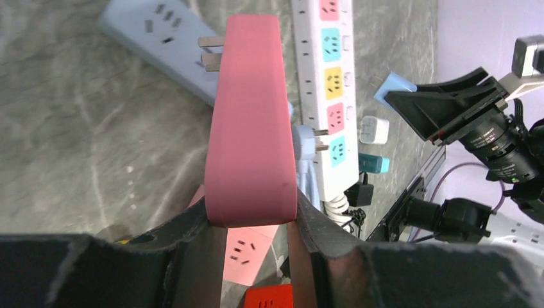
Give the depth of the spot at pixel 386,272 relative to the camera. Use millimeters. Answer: 33 mm
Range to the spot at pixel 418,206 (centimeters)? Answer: 59.3 cm
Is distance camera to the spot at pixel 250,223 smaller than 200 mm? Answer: Yep
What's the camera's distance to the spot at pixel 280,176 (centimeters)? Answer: 8.9 cm
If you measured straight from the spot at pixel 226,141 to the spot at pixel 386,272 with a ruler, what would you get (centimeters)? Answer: 7.4 cm
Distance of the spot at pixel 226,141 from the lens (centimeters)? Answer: 9.8 cm
